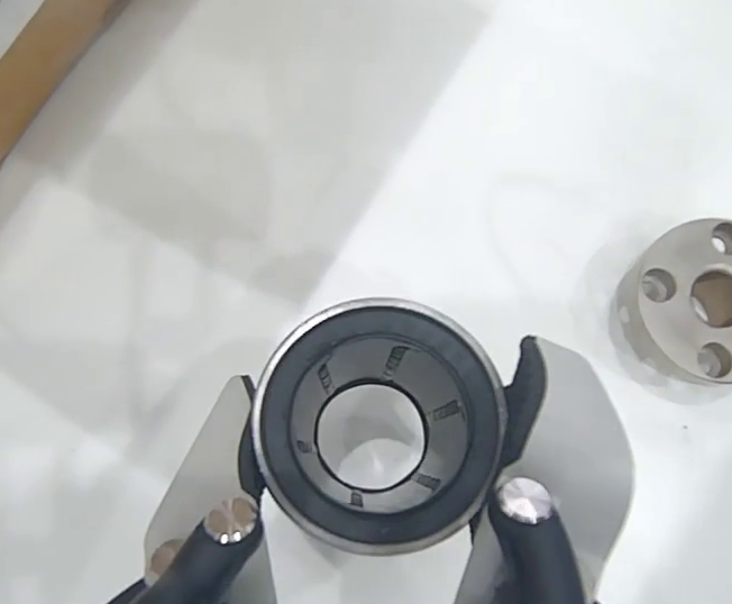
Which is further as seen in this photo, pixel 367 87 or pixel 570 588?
pixel 367 87

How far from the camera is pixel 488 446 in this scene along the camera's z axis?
9.9 centimetres

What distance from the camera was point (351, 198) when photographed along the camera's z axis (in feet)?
0.71

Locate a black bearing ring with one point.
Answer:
(466, 440)

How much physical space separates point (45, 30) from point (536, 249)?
203 mm

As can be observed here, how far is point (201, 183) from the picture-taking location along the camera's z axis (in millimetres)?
218

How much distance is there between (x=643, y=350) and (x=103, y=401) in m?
0.20

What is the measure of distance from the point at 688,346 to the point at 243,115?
18.6cm

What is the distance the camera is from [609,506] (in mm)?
85

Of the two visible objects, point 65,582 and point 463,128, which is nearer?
point 65,582

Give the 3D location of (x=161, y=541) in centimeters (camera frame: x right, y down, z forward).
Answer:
(-3.6, 4.1, 8.5)

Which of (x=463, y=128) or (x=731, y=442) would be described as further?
(x=463, y=128)

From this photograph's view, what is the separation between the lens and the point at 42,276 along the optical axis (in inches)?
8.19

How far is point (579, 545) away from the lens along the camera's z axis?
8.3 centimetres

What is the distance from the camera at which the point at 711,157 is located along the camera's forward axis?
21.8 cm

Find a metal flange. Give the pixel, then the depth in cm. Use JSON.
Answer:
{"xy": [710, 299], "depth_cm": 18.1}

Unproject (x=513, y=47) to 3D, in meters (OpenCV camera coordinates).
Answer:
(0.058, -0.103, 0.234)

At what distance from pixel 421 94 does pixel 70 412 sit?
0.18 meters

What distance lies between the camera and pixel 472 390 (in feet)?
0.34
